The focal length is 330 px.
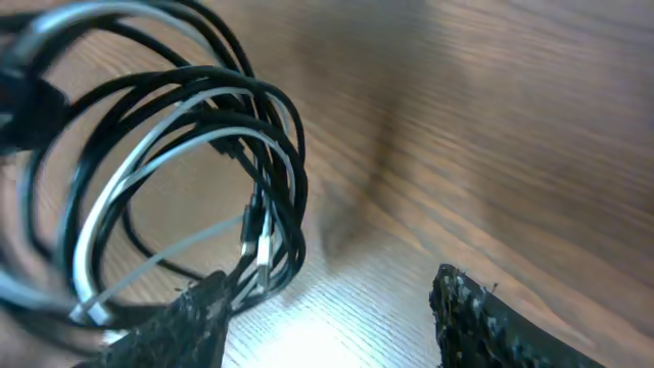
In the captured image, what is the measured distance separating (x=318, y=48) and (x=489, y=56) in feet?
0.503

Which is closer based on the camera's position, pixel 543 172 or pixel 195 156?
pixel 543 172

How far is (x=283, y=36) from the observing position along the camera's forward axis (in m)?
0.342

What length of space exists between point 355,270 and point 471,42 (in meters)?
0.207

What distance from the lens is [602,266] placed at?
0.203m

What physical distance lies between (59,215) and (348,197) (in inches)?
14.20

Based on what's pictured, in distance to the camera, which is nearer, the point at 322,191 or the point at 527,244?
the point at 527,244

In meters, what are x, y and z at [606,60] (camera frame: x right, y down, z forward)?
(0.199, -0.086, 0.231)

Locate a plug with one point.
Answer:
(261, 250)

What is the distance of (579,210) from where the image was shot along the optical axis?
0.705 ft

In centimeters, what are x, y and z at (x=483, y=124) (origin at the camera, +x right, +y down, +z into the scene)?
(12.1, -4.4, 25.0)

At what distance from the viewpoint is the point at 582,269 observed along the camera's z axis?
0.206m

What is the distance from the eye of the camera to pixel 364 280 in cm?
25.1

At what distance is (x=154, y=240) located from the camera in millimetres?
333

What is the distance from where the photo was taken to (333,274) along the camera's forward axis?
0.261 metres

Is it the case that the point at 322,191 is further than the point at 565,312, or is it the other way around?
the point at 322,191

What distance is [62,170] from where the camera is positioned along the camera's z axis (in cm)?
41.5

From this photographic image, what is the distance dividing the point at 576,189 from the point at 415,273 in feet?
0.396
